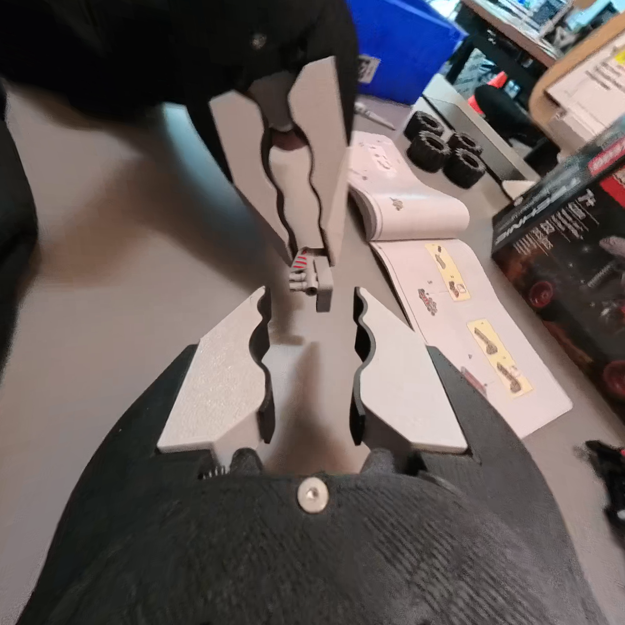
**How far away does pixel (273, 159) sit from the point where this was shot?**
267 mm

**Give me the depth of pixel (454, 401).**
72 mm

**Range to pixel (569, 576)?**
43 mm

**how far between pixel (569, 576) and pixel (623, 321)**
298 mm

